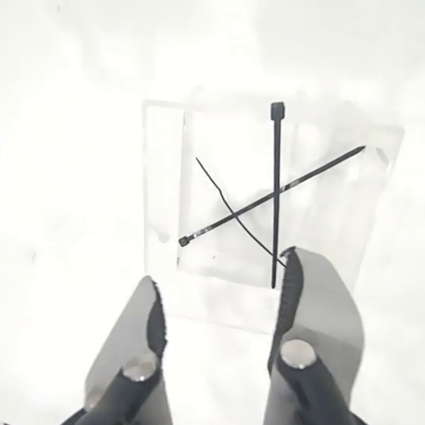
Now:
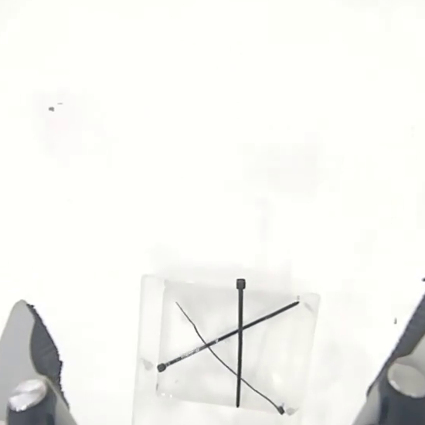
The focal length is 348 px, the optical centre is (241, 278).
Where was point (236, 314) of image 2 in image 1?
[275, 169]
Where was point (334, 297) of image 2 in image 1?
[416, 139]
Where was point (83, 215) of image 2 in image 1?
[63, 32]
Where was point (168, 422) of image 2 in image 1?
[198, 303]
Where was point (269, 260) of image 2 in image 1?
[321, 86]
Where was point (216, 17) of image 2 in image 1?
out of view
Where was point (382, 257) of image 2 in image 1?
out of view
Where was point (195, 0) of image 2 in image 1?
out of view
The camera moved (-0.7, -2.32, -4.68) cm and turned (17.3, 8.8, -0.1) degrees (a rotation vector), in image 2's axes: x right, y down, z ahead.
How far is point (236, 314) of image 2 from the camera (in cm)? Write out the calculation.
Same point in image 1: (275, 169)
Lens distortion: small
Corrected for the turn = (275, 169) rotated by (-17.3, -8.8, 0.1) degrees = (221, 278)
Disparity in y = 278 − 314 = -36 px
Pixels from centre = 278 − 278 = 0 px
Depth = (focal length × move down − pixels from centre × move ahead) ÷ disparity = (348 × (-2.32) − 0 × (-4.68)) ÷ (-36) = (-807.36 − 0) ÷ (-36) = -807.36 ÷ (-36) = 22.4 cm
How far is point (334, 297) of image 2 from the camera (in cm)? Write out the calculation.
Same point in image 1: (416, 139)
Lens distortion: small
Corrected for the turn = (416, 139) rotated by (-17.3, -8.8, 0.1) degrees = (344, 256)
Disparity in y = 256 − 297 = -41 px
Pixels from centre = 256 − 278 = -22 px
Depth = (focal length × move down − pixels from centre × move ahead) ÷ disparity = (348 × (-2.32) − (-22) × (-4.68)) ÷ (-41) = (-807.36 − 102.96) ÷ (-41) = -910.32 ÷ (-41) = 22.2 cm
